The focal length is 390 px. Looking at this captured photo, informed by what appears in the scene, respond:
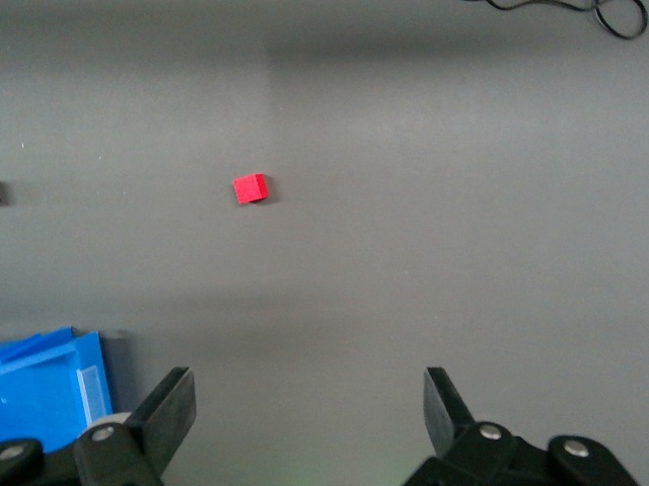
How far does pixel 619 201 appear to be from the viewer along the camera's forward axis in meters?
0.570

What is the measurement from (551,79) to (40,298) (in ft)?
2.831

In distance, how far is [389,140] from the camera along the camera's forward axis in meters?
0.576

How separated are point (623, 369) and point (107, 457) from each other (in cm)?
74.3

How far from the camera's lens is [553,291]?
0.596 m

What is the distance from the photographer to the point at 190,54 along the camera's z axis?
57.2 cm

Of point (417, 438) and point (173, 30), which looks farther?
point (417, 438)

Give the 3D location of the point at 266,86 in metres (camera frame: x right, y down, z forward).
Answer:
(-0.089, -0.232, 0.574)

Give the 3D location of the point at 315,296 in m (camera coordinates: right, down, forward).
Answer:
(-0.018, 0.081, 0.619)

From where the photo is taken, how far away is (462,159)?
57.4 cm

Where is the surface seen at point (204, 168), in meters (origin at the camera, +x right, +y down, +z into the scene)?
(-0.187, -0.116, 0.598)

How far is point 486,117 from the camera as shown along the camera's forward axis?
0.563 metres

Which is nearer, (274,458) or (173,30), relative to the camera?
(173,30)

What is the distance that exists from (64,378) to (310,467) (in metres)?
0.438

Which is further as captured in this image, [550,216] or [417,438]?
[417,438]

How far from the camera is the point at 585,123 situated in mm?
556

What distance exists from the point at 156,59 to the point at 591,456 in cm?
66.3

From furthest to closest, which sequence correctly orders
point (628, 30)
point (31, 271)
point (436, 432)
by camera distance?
point (31, 271) > point (628, 30) > point (436, 432)

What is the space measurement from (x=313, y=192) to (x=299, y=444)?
1.394 ft

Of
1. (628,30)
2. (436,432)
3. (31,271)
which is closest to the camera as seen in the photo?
(436,432)

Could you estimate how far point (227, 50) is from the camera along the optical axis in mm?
569

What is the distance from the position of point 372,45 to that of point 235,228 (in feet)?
1.104

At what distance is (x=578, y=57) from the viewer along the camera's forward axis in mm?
544
